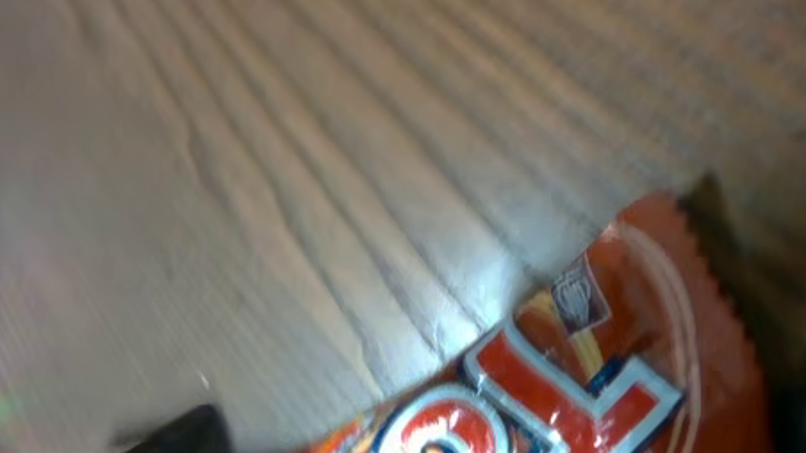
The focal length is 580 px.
Prompt: am i left of the packet
[1] Yes
[2] No
Response: 1

Prompt: Tool frame: the packet's up/down offset from the tool axis?
Response: Up by 4 millimetres.

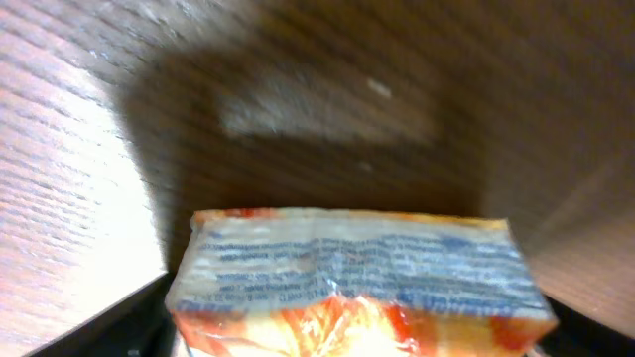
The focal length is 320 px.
Prompt: Tool frame: the snack packet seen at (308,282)'s up/down offset from the tool axis?
[1] up by 28 millimetres
[2] down by 28 millimetres
Response: 1

